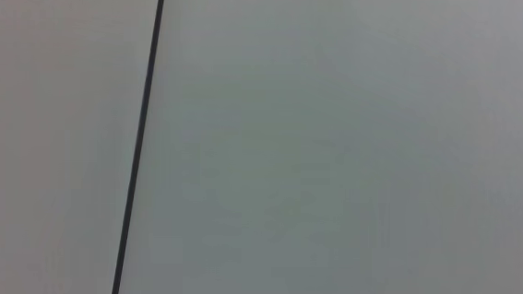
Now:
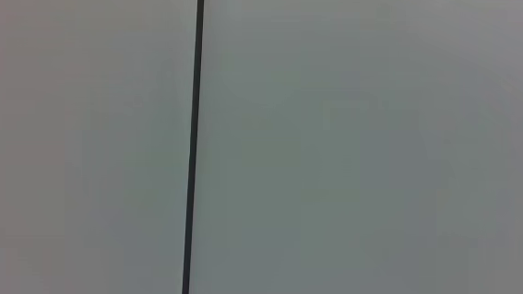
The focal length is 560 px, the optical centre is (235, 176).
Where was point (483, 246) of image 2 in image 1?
[399, 291]
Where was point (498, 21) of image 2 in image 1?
[427, 86]
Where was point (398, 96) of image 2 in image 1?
[332, 145]
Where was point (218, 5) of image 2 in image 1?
[173, 47]
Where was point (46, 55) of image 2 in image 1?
[3, 78]
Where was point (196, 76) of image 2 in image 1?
[145, 110]
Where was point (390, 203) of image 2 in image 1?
[316, 243]
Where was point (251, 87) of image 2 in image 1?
[197, 125]
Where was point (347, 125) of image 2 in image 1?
[283, 168]
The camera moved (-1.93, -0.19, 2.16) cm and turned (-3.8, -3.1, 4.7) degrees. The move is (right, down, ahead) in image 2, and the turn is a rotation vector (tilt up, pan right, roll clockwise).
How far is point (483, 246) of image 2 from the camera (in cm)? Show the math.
Same point in image 1: (399, 291)
Lens distortion: small
Corrected for the turn = (399, 291) rotated by (3.8, 3.1, -4.7) degrees = (438, 239)
Disparity in x = 438 − 483 = -45 px
Pixels from centre = 438 − 235 = 203 px
Depth = (focal length × move right − pixels from centre × move ahead) / disparity = (560 × (-1.93) − 203 × 2.16) / (-45) = (-1080.8 − 438.48) / (-45) = -1519.28 / (-45) = 33.8 cm
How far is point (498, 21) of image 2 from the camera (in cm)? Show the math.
Same point in image 1: (427, 86)
Lens distortion: small
Corrected for the turn = (427, 86) rotated by (3.8, 3.1, -4.7) degrees = (455, 28)
Disparity in x = 455 − 498 = -43 px
Pixels from centre = 455 − 235 = 220 px
Depth = (focal length × move right − pixels from centre × move ahead) / disparity = (560 × (-1.93) − 220 × 2.16) / (-43) = (-1080.8 − 475.2) / (-43) = -1556 / (-43) = 36.2 cm
